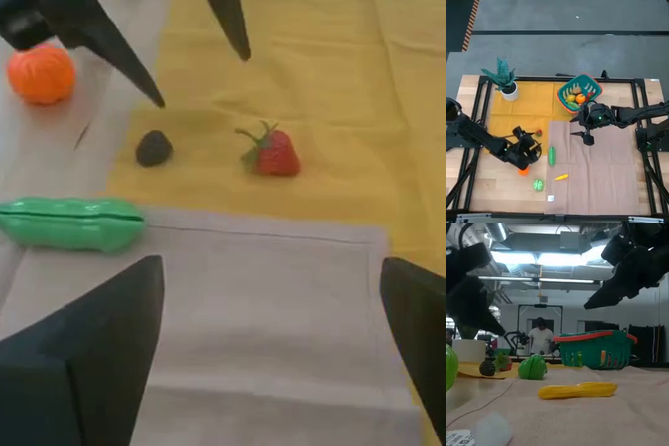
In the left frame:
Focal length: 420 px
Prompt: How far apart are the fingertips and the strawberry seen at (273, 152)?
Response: My estimate: 19.0 cm.

